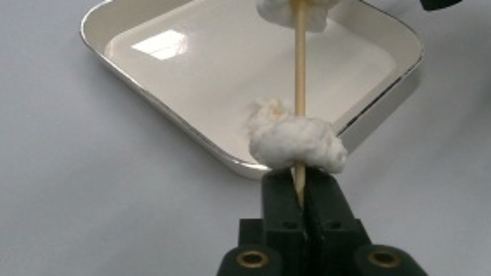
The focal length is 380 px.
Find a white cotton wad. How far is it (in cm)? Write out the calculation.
Position in the image: (292, 138)
Edge pixels: (285, 167), (308, 118)
Apparent size = √((308 - 285)² + (167 - 118)²) = 54 px
Real size ≈ 1.2 cm
Distance = focal length × real size / apparent size = 380 × 1.2 / 54 = 8.4 cm
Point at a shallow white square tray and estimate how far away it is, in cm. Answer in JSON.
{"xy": [179, 33], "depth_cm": 22.7}
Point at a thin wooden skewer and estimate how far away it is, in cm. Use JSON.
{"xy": [299, 170], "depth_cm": 8.6}
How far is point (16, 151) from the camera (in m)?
0.168
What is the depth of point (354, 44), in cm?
23.6
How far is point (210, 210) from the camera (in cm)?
16.0
